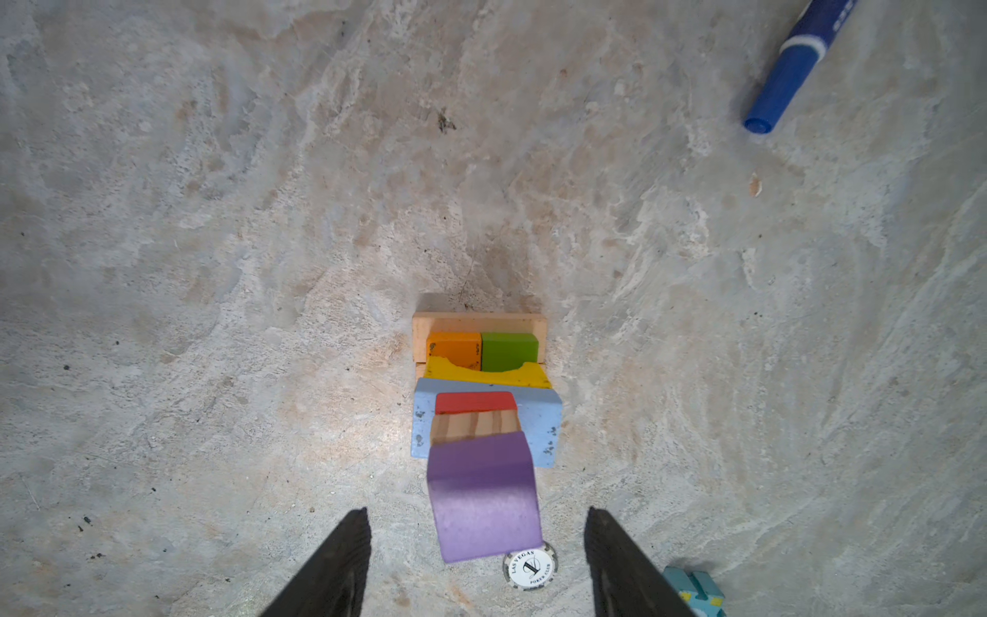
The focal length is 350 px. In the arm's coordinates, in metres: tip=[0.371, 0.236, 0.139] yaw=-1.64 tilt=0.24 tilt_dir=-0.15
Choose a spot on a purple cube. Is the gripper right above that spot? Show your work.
Purple cube: pixel (483, 496)
Going straight down, the gripper lands at: (470, 520)
Gap right in the picture ≈ 0.004 m
Gap up in the picture ≈ 0.007 m
Picture right, in the arm's axes = (cos(yaw), sin(yaw)) = (cos(-1.64), sin(-1.64)) = (-0.069, -0.998)
Picture up, in the arm's axes = (-sin(yaw), cos(yaw)) = (0.998, -0.069)
Move = gap right · picture right + gap up · picture up = 0.004 · (-0.069, -0.998) + 0.007 · (0.998, -0.069) = (0.007, -0.004) m
New position = tip + move = (0.371, 0.236) + (0.007, -0.004) = (0.378, 0.232) m
Distance to move = √(0.007² + (-0.004)²) = 0.008 m
Lined up (within 0.02 m)? 0.008 < 0.02, so yes
